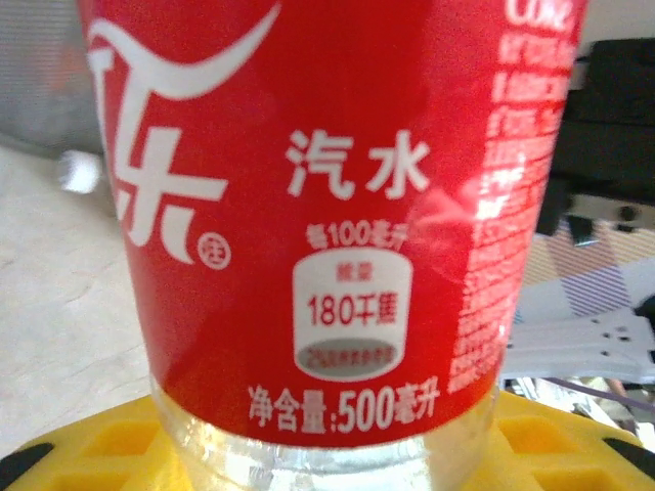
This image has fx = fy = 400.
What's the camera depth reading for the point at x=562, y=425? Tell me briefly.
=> About 6.7 cm from the camera.
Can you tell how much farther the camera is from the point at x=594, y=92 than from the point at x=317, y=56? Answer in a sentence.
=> The point at x=594, y=92 sits 8.8 cm further back.
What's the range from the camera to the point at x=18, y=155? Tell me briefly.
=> About 30.1 cm from the camera.
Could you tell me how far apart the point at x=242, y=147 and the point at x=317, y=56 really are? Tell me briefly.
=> Roughly 1.3 cm.
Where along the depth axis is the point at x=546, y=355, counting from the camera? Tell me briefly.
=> Looks like 41.2 cm.
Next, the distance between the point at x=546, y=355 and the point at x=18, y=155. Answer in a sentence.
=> My estimate is 50.7 cm.
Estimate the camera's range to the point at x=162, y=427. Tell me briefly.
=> 6.8 cm from the camera.
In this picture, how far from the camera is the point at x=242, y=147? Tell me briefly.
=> Looks like 4.7 cm.
